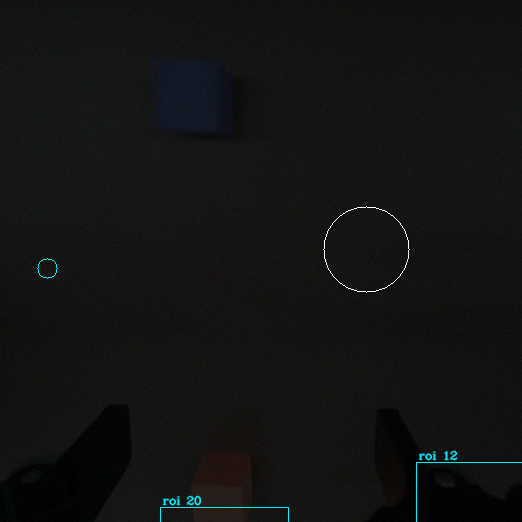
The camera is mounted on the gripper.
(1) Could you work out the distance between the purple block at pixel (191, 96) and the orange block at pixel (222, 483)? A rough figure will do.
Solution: 43 cm
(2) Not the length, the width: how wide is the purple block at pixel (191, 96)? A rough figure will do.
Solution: 8 cm
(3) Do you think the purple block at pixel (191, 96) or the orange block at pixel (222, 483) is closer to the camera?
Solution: The purple block
